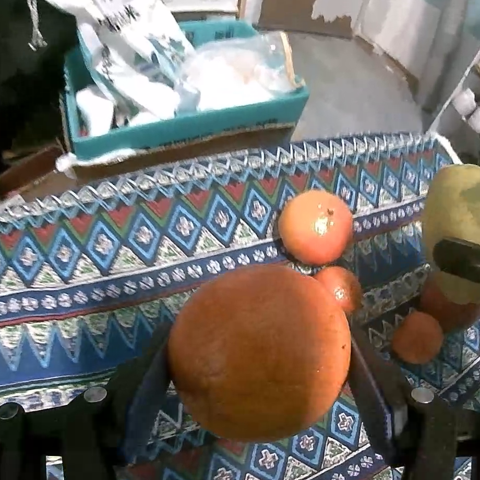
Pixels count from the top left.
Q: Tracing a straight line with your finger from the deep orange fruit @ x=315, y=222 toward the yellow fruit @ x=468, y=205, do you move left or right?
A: right
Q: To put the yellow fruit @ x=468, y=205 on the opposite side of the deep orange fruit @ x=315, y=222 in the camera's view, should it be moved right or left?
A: left
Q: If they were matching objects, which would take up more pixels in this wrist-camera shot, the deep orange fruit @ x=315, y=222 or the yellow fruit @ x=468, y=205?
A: the yellow fruit
